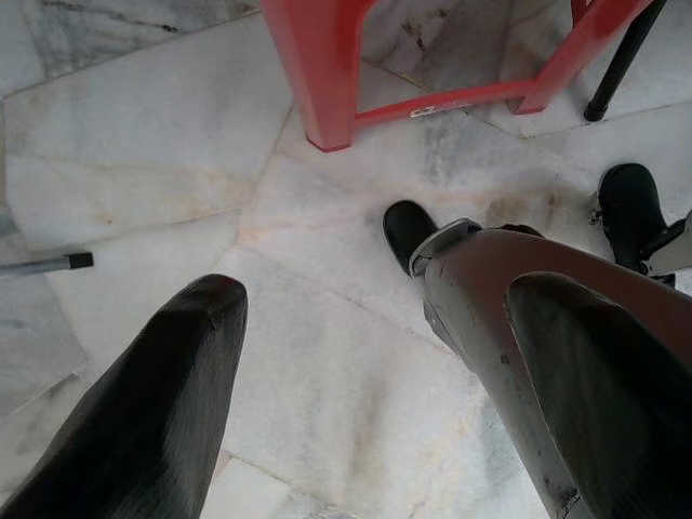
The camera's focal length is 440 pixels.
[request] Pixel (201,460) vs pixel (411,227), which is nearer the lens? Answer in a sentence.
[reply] When pixel (201,460) and pixel (411,227) are compared by distance to the camera, the closer is pixel (201,460).
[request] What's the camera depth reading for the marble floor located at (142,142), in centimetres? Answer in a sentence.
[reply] Seen from the camera, the marble floor located at (142,142) lies at a depth of 63.1 centimetres.
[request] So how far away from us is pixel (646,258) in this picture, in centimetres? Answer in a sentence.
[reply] As far as I can tell, pixel (646,258) is 55.2 centimetres from the camera.
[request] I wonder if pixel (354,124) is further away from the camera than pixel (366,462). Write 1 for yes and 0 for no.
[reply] 0
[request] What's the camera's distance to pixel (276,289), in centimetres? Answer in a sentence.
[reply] In this image, the depth of pixel (276,289) is roughly 64.9 centimetres.
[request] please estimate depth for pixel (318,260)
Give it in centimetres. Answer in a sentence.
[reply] The camera sees pixel (318,260) at a depth of 64.0 centimetres.
